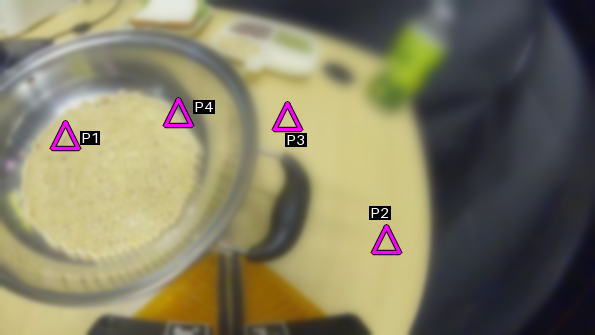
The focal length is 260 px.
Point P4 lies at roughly 8 in from the camera.
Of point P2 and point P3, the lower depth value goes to point P2.
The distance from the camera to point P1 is 6 in.
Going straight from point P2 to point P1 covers 14 in.
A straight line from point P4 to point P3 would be 5 in long.
